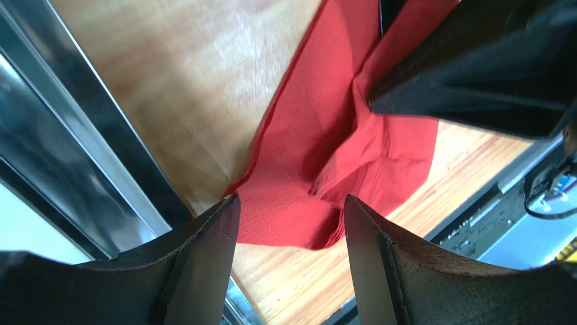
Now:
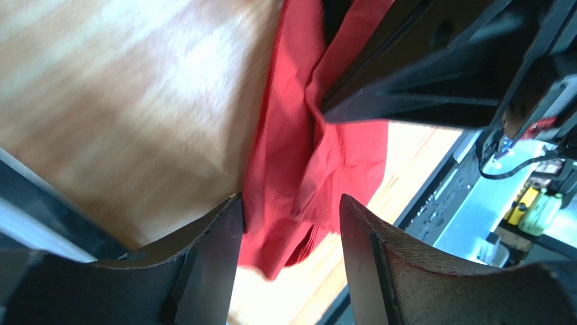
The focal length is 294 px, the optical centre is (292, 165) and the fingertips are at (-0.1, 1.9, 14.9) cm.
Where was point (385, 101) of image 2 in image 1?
[439, 95]
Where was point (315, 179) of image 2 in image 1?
[343, 166]
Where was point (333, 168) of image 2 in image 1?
[372, 158]
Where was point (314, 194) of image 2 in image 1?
[339, 180]
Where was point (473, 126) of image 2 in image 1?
[529, 135]
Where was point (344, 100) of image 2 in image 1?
[397, 87]
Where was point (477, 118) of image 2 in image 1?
[535, 128]
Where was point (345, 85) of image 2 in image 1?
[400, 73]
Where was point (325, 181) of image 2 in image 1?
[357, 170]
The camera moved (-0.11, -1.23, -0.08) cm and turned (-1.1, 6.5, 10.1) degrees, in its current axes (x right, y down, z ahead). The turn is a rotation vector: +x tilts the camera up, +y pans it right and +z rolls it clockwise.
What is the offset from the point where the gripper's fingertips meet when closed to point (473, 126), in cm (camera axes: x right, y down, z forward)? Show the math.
In image 1: (529, 135)
Lens distortion: small
Without the rotation = (529, 135) rotated by (1.1, -6.5, -10.1) degrees = (471, 97)
Disparity in y = 97 − 126 = -29 px
Pixels from centre = 97 − 165 = -68 px
Depth = (focal length × move down − pixels from centre × move ahead) / disparity = (294 × (-1.23) − (-68) × (-0.08)) / (-29) = (-361.62 − 5.44) / (-29) = -367.06 / (-29) = 12.7 cm
Right of the camera = (x − centre x) × depth / focal length = (473 − 292) × 12.7 / 294 = 7.8 cm
Down from the camera = (y − centre y) × depth / focal length = (126 − 165) × 12.7 / 294 = -1.7 cm
From the fingertips = (right, down, depth) − fingertips = (7.8, -1.7, 12.7) − (-0.1, 1.9, 14.9) = (7.9, -3.6, -2.2) cm
Would the fingertips close on that exact spot? no
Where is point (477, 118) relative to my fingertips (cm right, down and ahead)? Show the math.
In image 1: (535, 128)
Lens distortion: small
Without the rotation = (535, 128) rotated by (1.1, -6.5, -10.1) degrees = (475, 89)
Disparity in y = 89 − 118 = -29 px
Pixels from centre = 89 − 165 = -76 px
Depth = (focal length × move down − pixels from centre × move ahead) / disparity = (294 × (-1.23) − (-76) × (-0.08)) / (-29) = (-361.62 − 6.08) / (-29) = -367.7 / (-29) = 12.7 cm
Right of the camera = (x − centre x) × depth / focal length = (477 − 292) × 12.7 / 294 = 8.0 cm
Down from the camera = (y − centre y) × depth / focal length = (118 − 165) × 12.7 / 294 = -2.0 cm
From the fingertips = (right, down, depth) − fingertips = (8.0, -2.0, 12.7) − (-0.1, 1.9, 14.9) = (8.1, -3.9, -2.2) cm
Would the fingertips close on that exact spot? no
